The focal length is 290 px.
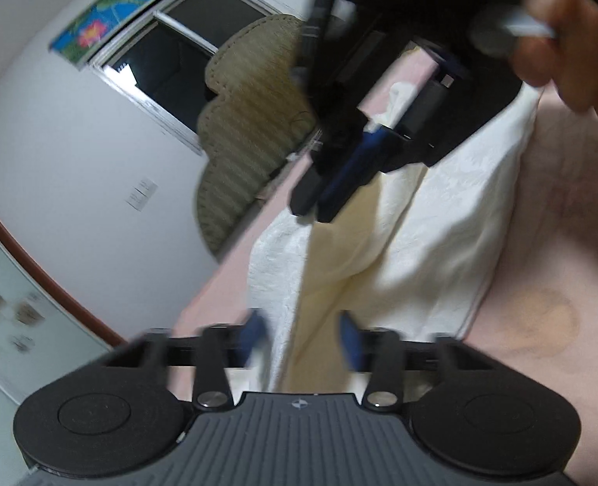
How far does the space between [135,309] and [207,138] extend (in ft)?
3.60

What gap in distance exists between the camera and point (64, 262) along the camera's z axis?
138.5 cm

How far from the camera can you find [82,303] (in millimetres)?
1426

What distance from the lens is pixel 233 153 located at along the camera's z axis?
1570 mm

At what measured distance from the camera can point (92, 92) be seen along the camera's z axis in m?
1.35

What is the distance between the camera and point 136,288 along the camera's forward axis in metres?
1.52

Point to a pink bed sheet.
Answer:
[558,220]

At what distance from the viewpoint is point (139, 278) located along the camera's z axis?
4.998ft

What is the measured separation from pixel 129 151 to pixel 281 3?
5.141 ft

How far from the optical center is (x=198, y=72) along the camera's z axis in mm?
1565

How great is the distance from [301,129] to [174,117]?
79.2 cm

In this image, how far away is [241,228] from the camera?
63.90 inches

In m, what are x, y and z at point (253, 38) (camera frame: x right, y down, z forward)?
(-0.298, -1.364, 1.571)

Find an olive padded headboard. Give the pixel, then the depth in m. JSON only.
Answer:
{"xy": [244, 142], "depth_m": 1.583}

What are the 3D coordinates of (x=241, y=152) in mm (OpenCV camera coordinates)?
(-326, -514, 1582)

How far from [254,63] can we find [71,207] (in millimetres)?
1458

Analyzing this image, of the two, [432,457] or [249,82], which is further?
[249,82]

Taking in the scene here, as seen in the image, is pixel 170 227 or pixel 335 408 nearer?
pixel 335 408

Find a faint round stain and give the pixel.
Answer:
(543, 328)
